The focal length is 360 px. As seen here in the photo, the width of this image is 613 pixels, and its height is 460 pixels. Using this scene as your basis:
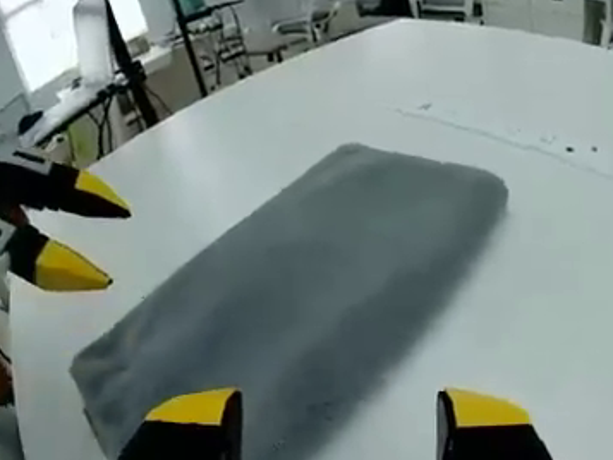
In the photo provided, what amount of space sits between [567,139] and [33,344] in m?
0.640

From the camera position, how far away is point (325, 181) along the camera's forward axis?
1.218 feet

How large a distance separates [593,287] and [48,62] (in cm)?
491.5

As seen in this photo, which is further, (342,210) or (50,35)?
(50,35)

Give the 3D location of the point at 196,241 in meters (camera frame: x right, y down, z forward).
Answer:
(-0.110, 0.011, 0.354)

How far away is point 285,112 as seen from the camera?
0.555 meters

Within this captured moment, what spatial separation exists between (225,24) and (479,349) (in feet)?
8.781

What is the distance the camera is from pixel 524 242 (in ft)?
0.809

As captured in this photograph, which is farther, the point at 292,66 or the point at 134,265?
the point at 292,66

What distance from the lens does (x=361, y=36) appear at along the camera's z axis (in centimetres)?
89.9

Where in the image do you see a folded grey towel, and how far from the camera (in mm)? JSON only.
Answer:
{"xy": [292, 292], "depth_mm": 273}

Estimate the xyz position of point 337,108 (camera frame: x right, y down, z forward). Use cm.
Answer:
(4.5, -18.0, 51.7)

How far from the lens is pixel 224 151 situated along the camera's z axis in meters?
0.500

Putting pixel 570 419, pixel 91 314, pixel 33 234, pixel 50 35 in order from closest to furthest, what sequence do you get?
pixel 570 419, pixel 33 234, pixel 91 314, pixel 50 35

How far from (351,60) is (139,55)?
2515mm

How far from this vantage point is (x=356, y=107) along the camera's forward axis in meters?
0.510

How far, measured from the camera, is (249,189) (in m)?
0.400

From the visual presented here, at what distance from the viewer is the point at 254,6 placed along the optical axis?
13.558 ft
